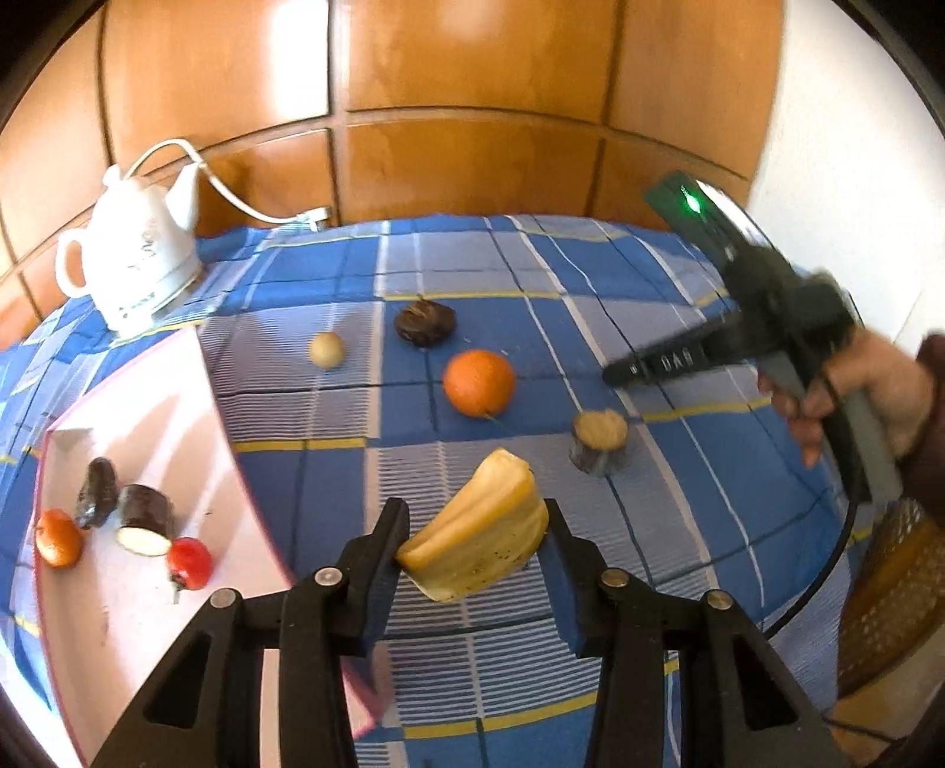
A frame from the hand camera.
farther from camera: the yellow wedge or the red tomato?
the red tomato
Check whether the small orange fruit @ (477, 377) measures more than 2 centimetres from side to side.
yes
